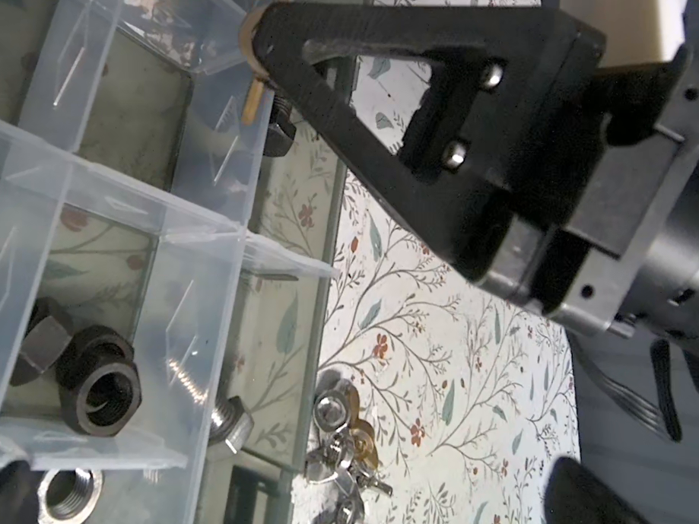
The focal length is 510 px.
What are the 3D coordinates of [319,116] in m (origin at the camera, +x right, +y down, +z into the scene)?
(-0.009, -0.039, 0.141)

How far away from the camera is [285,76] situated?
139mm

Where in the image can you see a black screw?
(281, 129)

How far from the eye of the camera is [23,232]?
0.137 m

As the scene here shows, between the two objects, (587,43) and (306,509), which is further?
(306,509)

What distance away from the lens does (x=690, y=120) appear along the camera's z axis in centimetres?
11.8

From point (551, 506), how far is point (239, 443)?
5.84 inches

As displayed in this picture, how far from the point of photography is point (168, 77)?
215 millimetres

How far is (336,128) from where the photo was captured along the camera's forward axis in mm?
141

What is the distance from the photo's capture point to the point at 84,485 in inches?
7.22

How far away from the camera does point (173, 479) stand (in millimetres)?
167

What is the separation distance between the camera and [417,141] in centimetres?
16.7

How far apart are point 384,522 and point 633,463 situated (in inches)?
18.79

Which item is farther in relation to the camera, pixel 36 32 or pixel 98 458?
pixel 36 32

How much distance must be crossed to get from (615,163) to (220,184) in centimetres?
12.9

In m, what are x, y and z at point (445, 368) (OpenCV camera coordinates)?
(0.072, 0.075, 0.429)

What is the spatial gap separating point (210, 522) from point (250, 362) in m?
0.065

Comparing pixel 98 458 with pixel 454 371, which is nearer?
pixel 98 458
